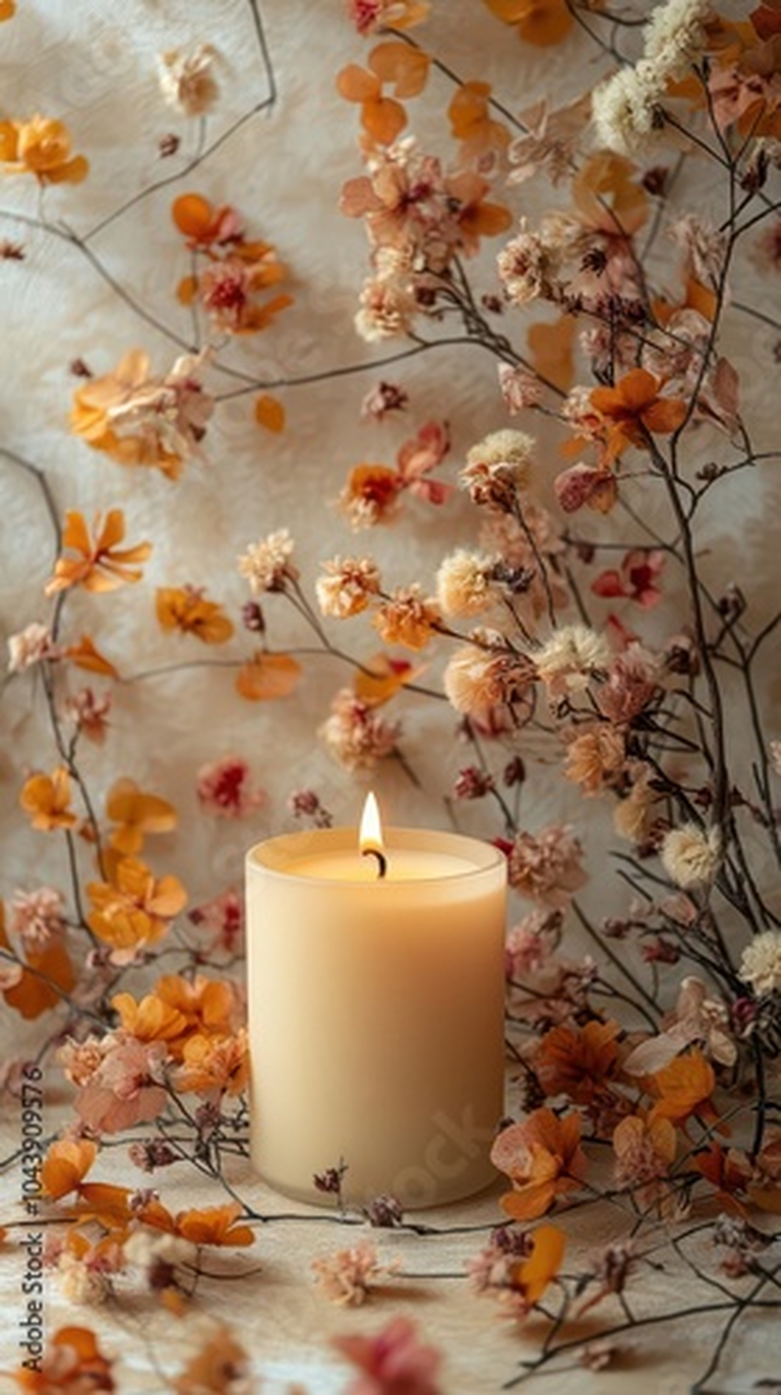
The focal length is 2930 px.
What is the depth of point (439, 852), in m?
0.863
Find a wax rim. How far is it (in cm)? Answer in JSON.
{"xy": [391, 835], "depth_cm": 87.1}
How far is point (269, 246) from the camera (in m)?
0.917
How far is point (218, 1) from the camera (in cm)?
91.2
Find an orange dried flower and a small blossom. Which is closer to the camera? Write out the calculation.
Orange dried flower: at (539, 1162), depth ≈ 79.7 cm
Small blossom: at (548, 866), depth ≈ 88.3 cm
Comparison: 79.7 < 88.3
Closer: orange dried flower
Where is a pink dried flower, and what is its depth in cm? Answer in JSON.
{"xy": [124, 1083], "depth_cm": 82.7}
